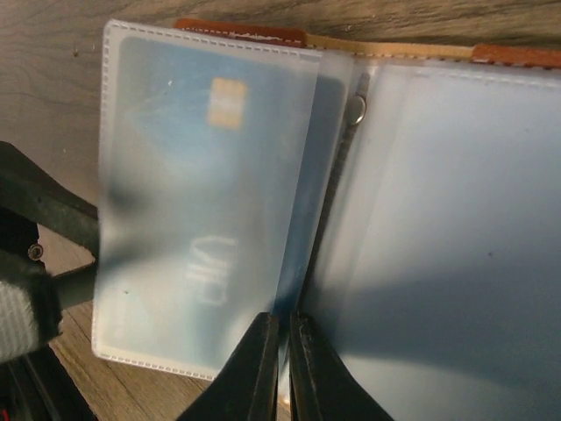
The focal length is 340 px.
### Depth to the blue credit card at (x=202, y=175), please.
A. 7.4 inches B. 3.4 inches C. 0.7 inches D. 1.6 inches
B

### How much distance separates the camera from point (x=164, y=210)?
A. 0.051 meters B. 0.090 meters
B

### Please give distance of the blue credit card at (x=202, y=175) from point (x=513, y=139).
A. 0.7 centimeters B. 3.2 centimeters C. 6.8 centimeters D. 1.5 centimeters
C

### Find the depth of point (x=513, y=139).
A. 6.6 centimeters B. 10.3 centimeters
A

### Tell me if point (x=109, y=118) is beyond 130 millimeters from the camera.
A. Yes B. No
B

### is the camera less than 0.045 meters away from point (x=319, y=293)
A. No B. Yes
A

